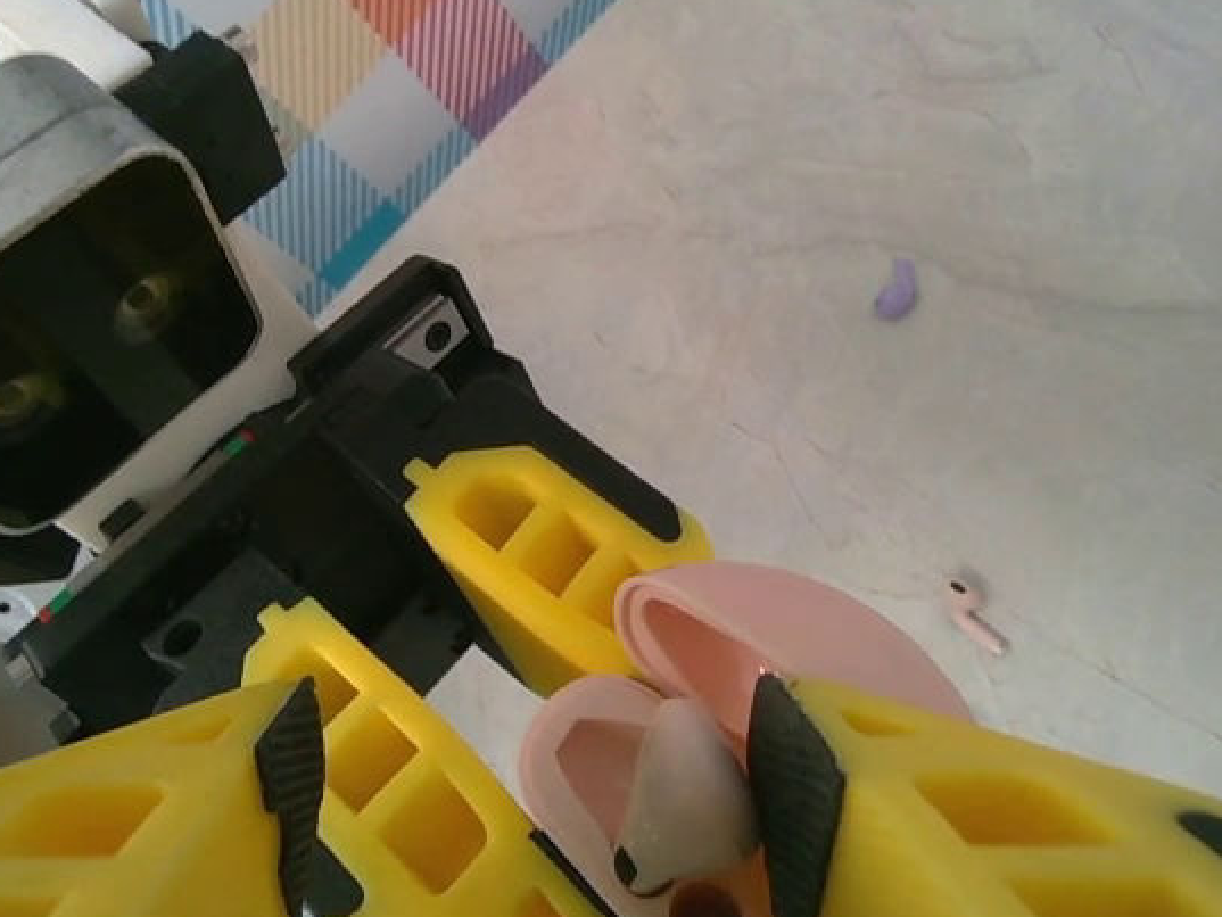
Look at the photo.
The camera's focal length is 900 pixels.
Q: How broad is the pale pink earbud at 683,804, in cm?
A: 1.3
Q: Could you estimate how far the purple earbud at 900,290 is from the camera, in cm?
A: 43.0
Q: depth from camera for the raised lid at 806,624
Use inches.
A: 3.7
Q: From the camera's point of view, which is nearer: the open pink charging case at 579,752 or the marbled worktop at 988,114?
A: open pink charging case
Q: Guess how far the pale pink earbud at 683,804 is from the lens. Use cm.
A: 8.6
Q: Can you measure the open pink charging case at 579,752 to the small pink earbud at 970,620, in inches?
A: 11.9
